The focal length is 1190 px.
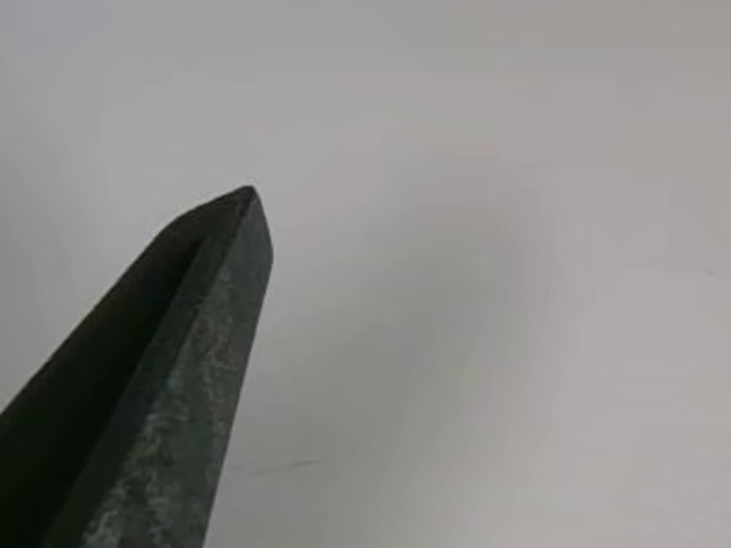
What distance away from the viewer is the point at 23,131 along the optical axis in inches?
11.04

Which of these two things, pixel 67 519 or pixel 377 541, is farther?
pixel 377 541

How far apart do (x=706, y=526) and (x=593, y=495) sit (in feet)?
0.08

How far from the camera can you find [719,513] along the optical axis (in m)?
0.24

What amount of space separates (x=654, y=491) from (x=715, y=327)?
1.53 inches

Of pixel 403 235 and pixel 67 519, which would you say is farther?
pixel 403 235

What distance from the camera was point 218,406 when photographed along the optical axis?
0.371 ft

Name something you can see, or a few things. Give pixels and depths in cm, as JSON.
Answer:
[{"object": "white table", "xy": [543, 393], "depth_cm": 25.3}]

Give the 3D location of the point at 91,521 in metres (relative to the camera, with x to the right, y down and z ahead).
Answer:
(-0.017, 0.016, 0.083)

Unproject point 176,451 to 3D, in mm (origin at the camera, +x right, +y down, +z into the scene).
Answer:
(-14, 14, 100)

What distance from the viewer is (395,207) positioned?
0.27 m

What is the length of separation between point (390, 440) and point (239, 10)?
10.6 cm

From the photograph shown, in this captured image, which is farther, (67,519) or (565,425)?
(565,425)

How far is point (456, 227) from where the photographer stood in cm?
26.6

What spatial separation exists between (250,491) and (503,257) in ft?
0.24

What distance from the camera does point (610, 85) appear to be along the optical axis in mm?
272

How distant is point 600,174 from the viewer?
266 millimetres

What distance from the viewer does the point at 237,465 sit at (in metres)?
0.26
